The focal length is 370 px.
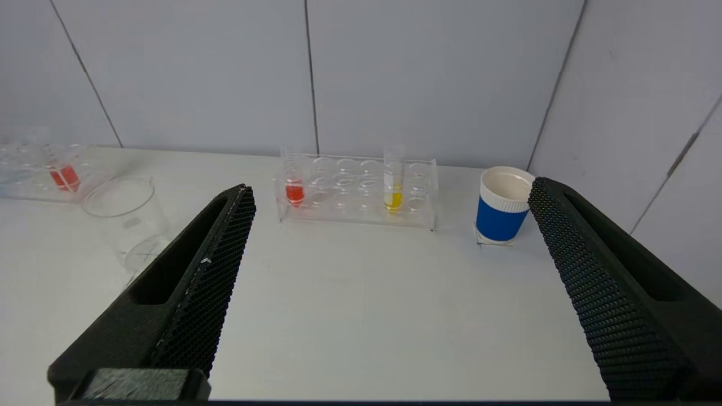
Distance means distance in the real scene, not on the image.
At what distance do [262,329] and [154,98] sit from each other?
48.7 cm

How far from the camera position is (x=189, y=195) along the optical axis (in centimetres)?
61.1

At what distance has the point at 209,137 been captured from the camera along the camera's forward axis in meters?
0.703

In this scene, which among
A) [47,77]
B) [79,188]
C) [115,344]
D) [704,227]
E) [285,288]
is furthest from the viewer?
[47,77]

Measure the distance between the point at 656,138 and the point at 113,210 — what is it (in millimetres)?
607

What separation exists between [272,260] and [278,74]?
0.316 metres

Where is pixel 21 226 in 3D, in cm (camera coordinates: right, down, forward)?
(-51.8, 2.8, 55.0)

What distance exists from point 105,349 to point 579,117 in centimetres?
59.6

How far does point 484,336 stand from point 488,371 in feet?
0.135

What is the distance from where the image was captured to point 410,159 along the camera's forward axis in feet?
2.285

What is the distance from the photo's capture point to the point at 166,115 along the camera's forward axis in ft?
2.222

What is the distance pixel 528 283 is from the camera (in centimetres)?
47.7

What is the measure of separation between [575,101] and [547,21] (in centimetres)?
12.3

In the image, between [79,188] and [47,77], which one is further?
[47,77]

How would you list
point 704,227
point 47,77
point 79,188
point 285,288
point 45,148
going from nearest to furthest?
point 704,227, point 285,288, point 45,148, point 79,188, point 47,77

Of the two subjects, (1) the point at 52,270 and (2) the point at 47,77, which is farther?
(2) the point at 47,77

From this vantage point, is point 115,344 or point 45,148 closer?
point 115,344

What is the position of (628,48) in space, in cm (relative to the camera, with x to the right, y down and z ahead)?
(30.1, -18.2, 41.4)

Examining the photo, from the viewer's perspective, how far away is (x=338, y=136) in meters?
0.678

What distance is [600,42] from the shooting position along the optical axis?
472 mm

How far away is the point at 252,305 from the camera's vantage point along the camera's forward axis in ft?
1.470

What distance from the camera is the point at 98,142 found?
0.727 meters

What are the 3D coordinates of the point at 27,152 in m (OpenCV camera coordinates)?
(-0.543, -0.089, 0.588)
